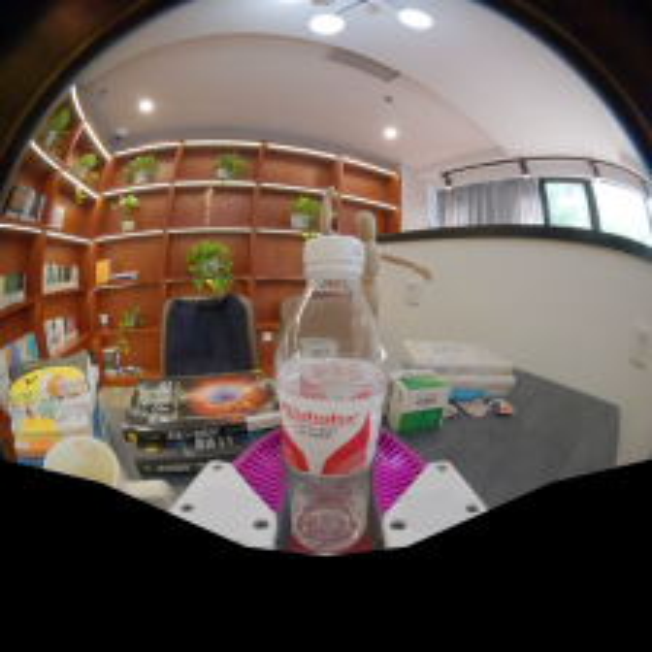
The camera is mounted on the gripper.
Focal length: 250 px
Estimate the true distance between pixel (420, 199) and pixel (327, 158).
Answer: 1.262 meters
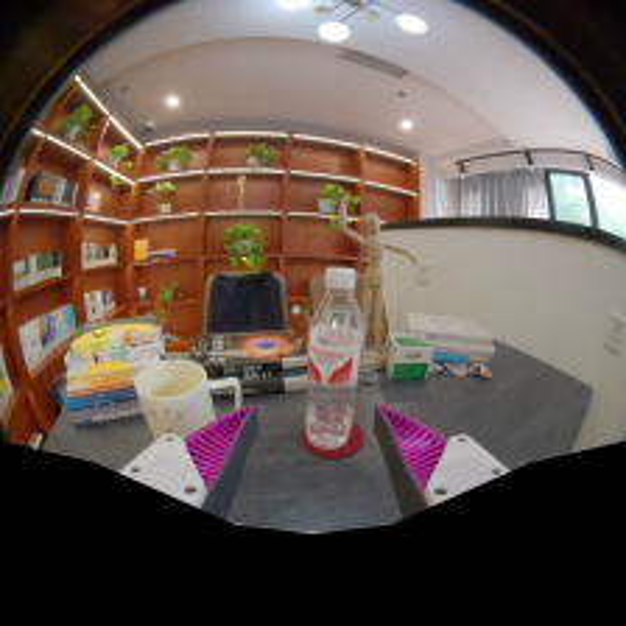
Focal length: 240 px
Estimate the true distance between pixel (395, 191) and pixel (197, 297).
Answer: 2.531 meters
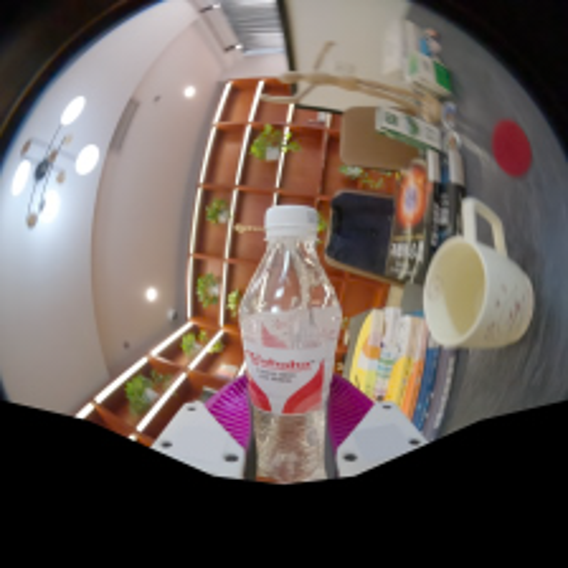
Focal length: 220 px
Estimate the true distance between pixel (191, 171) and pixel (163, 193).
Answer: 0.522 meters
